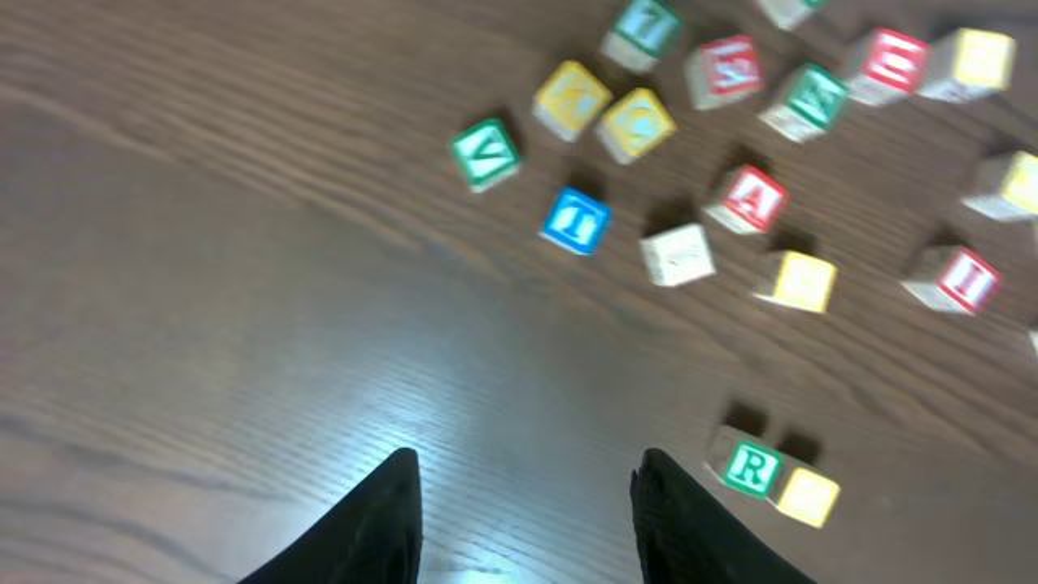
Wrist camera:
Does the width of the yellow block near (574, 96) fall short of 6 cm?
a. Yes b. No
a.
Pick the cow-pictured cube near (952, 281) as your reference: is the yellow block near (574, 96) to the left or to the right in the frame?
a. left b. right
a.
What horizontal direction, left or right, takes the green-framed cube near (484, 151) to the cow-pictured cube near (952, 281) in this picture?
a. left b. right
b.
